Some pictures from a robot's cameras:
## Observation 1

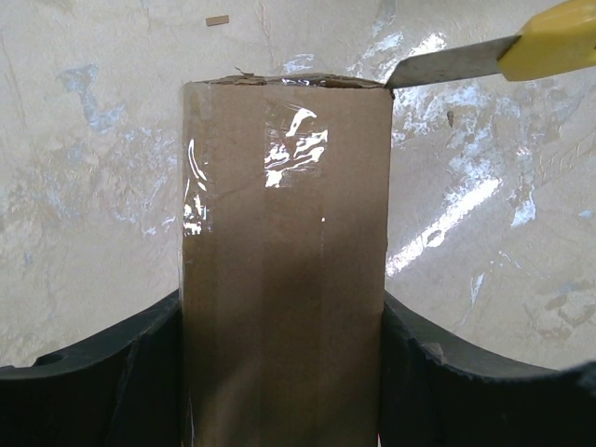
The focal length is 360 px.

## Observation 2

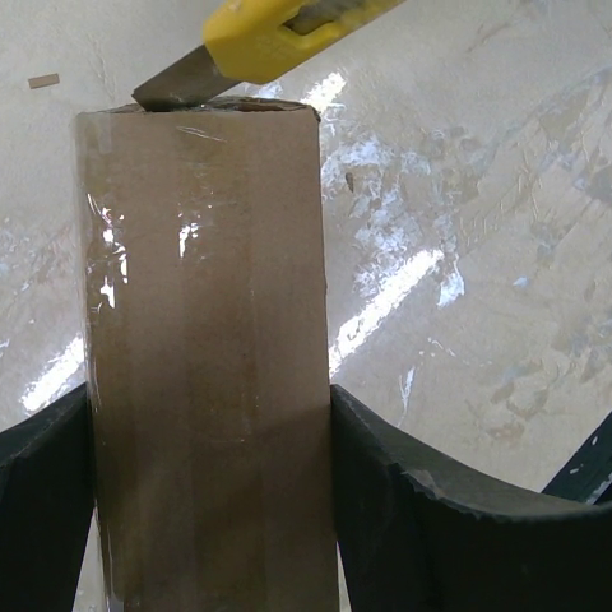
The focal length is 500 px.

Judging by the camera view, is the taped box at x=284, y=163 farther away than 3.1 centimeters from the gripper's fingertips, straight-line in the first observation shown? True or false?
True
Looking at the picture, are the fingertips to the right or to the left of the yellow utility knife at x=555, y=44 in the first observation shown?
Left
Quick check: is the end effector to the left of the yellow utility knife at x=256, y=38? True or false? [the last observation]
True
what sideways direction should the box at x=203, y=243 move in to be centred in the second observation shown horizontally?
Right
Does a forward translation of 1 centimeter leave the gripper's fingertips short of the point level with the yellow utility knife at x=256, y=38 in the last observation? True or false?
True
